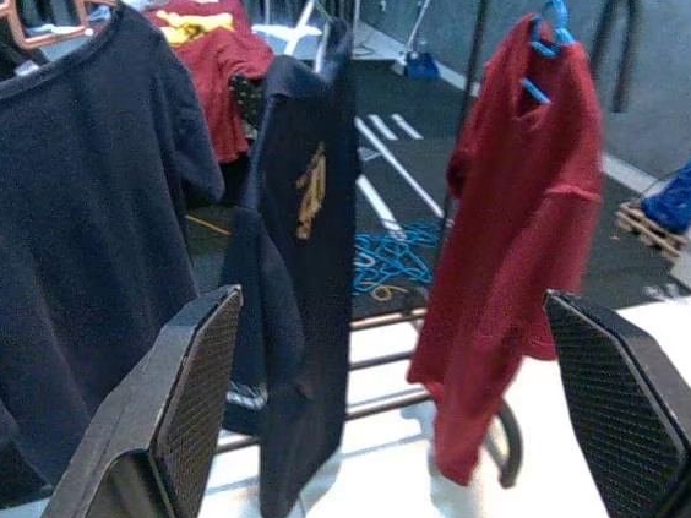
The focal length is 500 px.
Is a red shirt in the frame? (Y/N)

Y

Estimate depth: the surface at (550, 80).

It's roughly 0.566 meters from the lens.

Which is nearest the camera out of the surface at (675, 436) and the surface at (521, 505)?

Going with the surface at (675, 436).

Find out if the light green small shirt at (299, 428) is farther than 0.76 meters from the camera
(Y/N)
If something is missing from the image, reply 'null'.

null

